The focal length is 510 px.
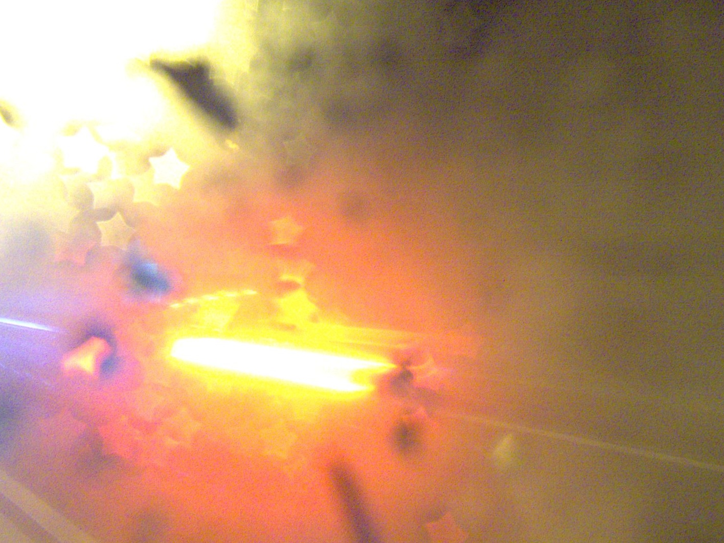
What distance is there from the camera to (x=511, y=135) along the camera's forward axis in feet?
21.3

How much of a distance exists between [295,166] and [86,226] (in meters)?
8.36

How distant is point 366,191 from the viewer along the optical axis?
25.7 feet

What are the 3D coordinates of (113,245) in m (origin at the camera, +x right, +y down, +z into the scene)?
(-6.49, -0.67, 12.85)

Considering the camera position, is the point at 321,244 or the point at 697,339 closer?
the point at 697,339

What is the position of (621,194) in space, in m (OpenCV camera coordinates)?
(2.83, -0.83, 5.80)

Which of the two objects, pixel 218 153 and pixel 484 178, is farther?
pixel 218 153

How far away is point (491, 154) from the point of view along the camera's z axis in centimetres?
665

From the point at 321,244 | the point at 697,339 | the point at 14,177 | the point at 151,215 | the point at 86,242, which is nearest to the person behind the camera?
the point at 697,339

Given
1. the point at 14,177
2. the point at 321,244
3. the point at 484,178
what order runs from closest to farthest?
the point at 484,178
the point at 321,244
the point at 14,177

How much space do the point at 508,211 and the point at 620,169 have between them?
131 centimetres

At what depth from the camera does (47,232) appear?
15454 mm

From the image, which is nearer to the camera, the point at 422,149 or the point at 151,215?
the point at 422,149

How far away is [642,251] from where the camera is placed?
5.69 metres

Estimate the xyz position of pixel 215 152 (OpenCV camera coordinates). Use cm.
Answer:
(-289, -229, 982)

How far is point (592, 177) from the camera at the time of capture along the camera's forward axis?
19.6 feet

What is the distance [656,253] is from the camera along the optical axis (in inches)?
221

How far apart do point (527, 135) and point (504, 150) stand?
13.6 inches

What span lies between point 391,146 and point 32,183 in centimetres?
1324

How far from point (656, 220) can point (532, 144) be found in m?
1.57

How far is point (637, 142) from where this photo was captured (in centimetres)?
567

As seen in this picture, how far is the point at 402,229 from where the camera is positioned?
7.52 meters

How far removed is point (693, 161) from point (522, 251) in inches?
75.5
